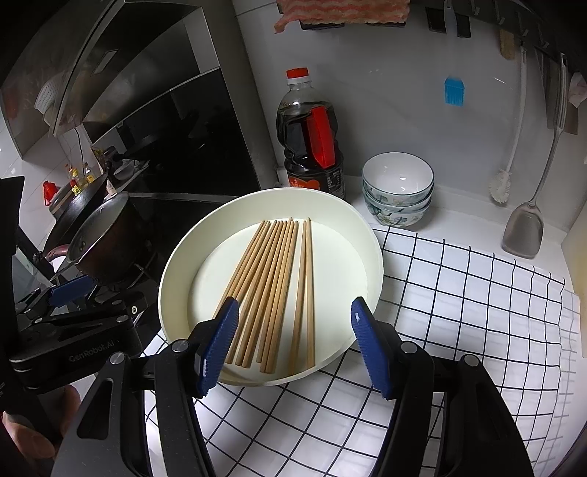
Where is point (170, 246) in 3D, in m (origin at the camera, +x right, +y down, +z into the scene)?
(-0.276, -0.008, 0.447)

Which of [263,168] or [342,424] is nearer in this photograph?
[342,424]

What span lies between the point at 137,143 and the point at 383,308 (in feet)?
2.428

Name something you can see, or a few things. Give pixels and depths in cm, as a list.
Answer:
- round cream basin (176, 272): 30.6 cm

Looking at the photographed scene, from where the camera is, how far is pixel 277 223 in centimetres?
37.8

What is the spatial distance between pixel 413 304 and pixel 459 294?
0.078m

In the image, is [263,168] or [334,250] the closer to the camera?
[334,250]

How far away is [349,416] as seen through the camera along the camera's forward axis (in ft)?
0.649

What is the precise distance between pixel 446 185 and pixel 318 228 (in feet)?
0.867

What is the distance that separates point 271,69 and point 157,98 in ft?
0.852

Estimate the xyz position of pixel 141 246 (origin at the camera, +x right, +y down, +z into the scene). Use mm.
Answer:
(-298, -7, 366)

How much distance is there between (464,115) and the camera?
23.4 centimetres

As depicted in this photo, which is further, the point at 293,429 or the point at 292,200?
the point at 292,200

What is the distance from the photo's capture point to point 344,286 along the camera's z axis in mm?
286

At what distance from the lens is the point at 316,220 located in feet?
1.188

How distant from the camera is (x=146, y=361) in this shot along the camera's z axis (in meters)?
0.066

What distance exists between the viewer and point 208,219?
347mm

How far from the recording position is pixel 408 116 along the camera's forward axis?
0.952 ft
